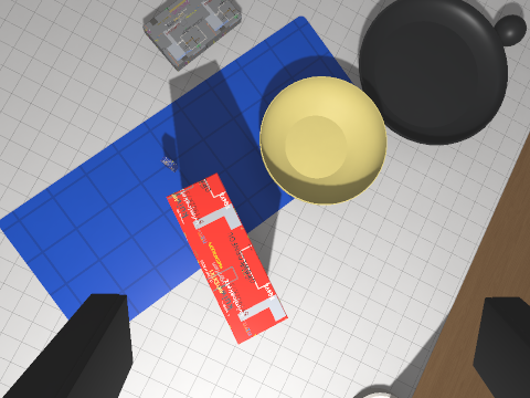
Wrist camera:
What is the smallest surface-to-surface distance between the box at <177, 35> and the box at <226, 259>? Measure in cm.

16.9

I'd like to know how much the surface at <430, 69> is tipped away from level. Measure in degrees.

0

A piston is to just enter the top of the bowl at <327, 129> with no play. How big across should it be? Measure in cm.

16.3

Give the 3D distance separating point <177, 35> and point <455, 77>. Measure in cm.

39.5

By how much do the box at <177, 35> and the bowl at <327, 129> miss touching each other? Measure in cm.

11.9

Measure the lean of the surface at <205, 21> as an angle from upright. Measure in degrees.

90

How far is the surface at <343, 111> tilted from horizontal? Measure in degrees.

33

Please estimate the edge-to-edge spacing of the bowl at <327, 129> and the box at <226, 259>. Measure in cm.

6.5

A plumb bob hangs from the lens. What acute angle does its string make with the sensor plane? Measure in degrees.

83

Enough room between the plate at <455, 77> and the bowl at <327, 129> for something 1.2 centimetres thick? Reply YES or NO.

NO

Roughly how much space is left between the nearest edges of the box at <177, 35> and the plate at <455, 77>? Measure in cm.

16.6

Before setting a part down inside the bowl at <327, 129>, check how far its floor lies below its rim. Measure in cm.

4.7

